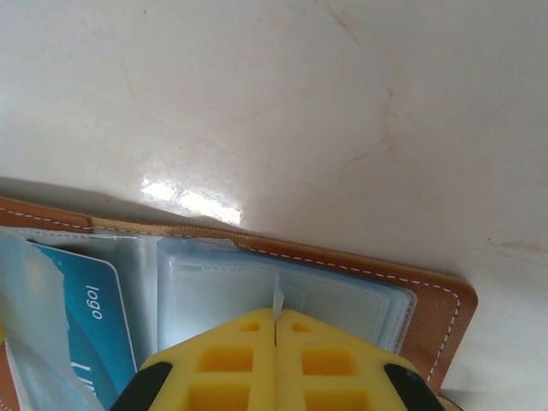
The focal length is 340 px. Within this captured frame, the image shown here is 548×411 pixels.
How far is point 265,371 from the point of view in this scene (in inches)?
2.39

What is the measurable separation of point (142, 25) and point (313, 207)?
57mm

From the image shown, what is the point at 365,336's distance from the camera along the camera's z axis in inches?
3.59

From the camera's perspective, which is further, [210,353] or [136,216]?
[136,216]

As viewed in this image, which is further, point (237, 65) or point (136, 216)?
point (136, 216)

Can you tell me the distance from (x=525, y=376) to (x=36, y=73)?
0.499ft

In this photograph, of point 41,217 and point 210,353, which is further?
point 41,217

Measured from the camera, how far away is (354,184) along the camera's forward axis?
80mm

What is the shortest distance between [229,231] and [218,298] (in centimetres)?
1.8

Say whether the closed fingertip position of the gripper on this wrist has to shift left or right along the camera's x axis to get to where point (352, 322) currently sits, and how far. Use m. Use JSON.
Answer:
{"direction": "right", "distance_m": 0.020}

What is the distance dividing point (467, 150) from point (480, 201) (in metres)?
0.013

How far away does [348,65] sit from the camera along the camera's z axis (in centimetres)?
7.0

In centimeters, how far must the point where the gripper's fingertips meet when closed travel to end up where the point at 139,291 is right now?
4.1

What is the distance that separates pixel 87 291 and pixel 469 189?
10.4 centimetres

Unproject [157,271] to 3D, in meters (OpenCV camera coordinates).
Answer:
(-0.032, 0.018, 0.093)

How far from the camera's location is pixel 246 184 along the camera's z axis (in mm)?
84

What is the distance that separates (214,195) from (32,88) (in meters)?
0.053

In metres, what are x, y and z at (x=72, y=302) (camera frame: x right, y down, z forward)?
(-0.060, 0.029, 0.099)

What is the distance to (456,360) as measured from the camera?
0.095 meters

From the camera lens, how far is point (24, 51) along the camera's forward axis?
0.264 ft

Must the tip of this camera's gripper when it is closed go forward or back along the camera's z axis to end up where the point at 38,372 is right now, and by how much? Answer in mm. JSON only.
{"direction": "forward", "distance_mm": 25}

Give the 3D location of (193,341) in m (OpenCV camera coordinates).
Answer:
(-0.017, 0.029, 0.071)

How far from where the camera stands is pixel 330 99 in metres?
0.073

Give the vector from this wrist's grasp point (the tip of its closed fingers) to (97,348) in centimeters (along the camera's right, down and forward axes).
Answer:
(-5.6, 1.1, 1.1)

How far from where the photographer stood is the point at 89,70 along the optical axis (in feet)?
0.261
